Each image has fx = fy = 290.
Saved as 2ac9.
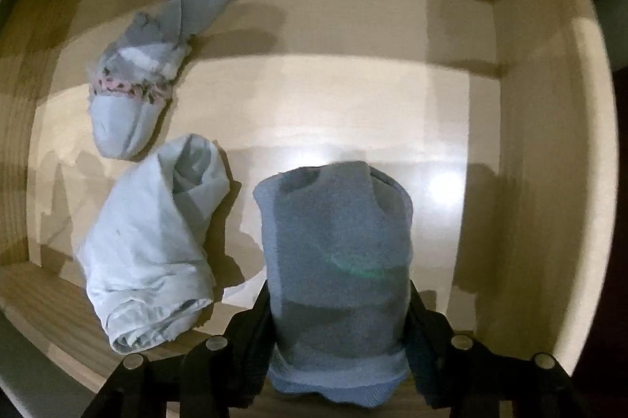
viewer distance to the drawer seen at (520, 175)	0.11 metres.
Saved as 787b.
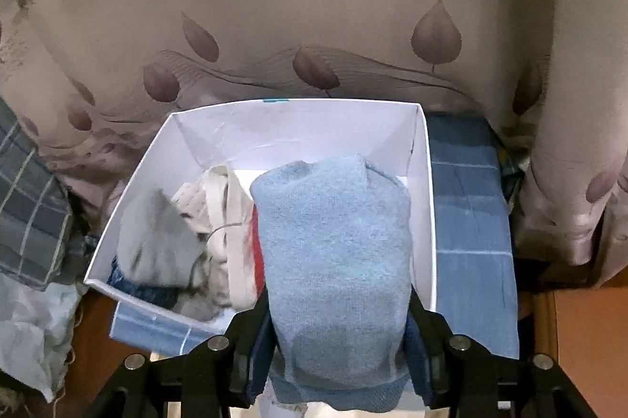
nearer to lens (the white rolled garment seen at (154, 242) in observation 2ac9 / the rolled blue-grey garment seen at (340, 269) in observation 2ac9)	The rolled blue-grey garment.
